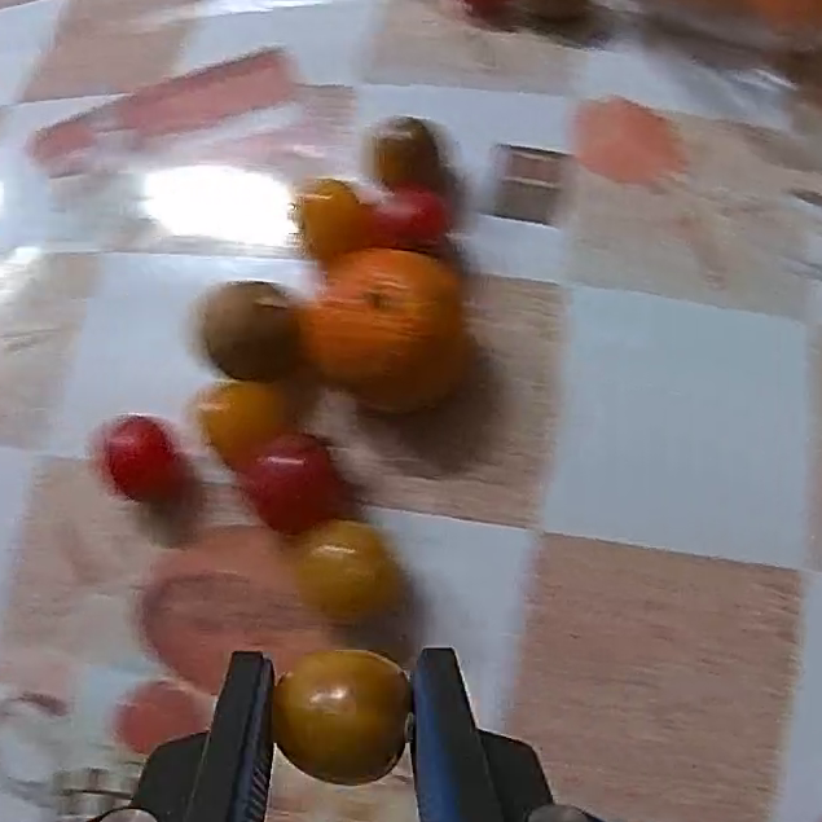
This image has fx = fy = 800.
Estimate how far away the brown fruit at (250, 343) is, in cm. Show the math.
Physical size: about 2.4 cm
Endpoints: (250, 281), (250, 381)
Apparent size = 381 - 281 = 100 px
Distance = focal length * physical size / apparent size = 800 * 2.4 / 100 = 19.2 cm
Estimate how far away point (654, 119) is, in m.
0.20
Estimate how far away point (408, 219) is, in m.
0.18
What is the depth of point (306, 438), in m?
0.18
